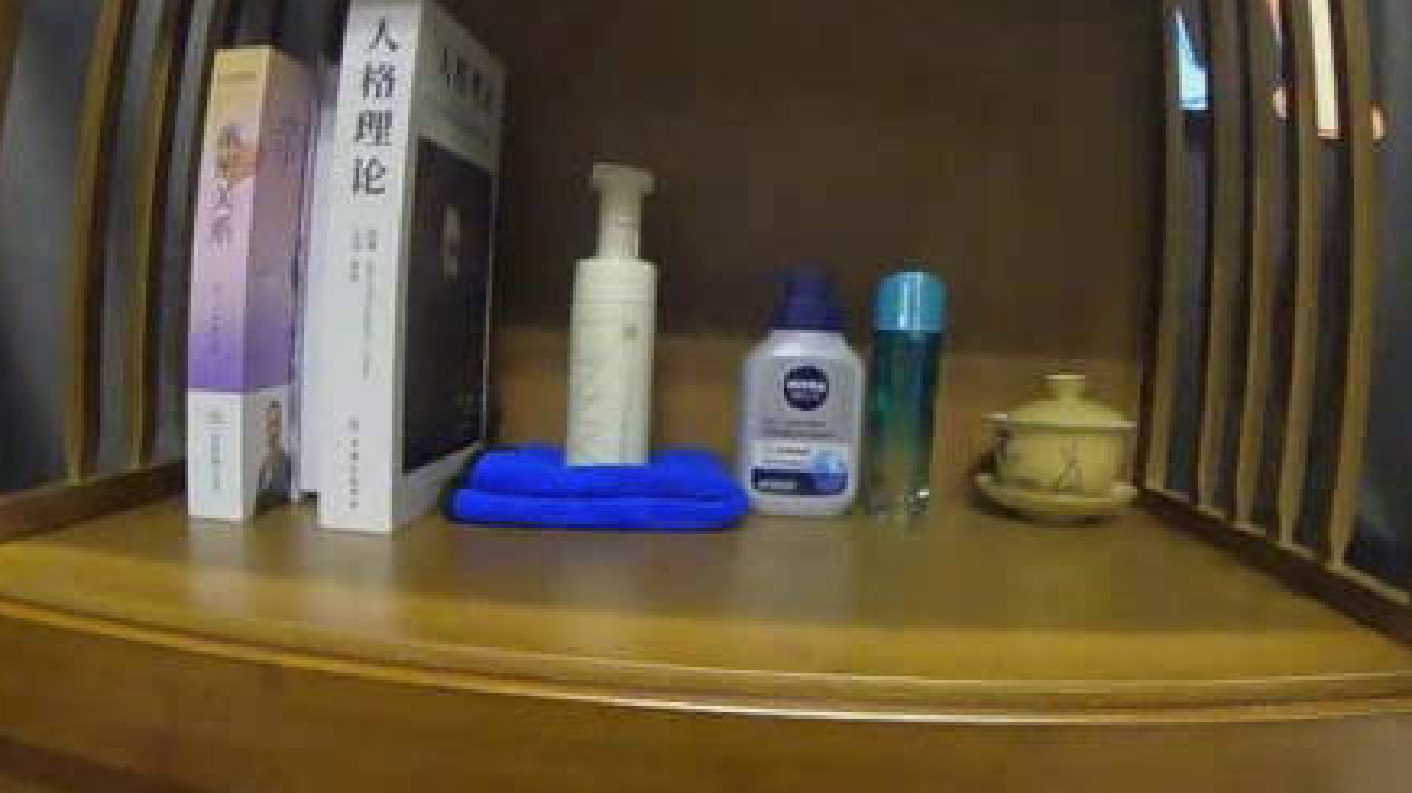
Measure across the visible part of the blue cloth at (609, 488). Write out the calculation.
Actual size ≈ 13.0 cm
Edges: (458, 488), (740, 488)
Apparent size = 740 - 458 = 282 px
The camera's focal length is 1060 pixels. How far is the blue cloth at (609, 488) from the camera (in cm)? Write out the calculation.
Depth = focal length * actual size / apparent size = 1060 * 13.0 / 282 = 48.9 cm
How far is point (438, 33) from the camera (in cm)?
44.2
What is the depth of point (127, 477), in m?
0.442
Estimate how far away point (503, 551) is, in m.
0.426
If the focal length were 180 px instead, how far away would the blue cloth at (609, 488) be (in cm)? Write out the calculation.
Depth = focal length * actual size / apparent size = 180 * 13.0 / 282 = 8.3 cm
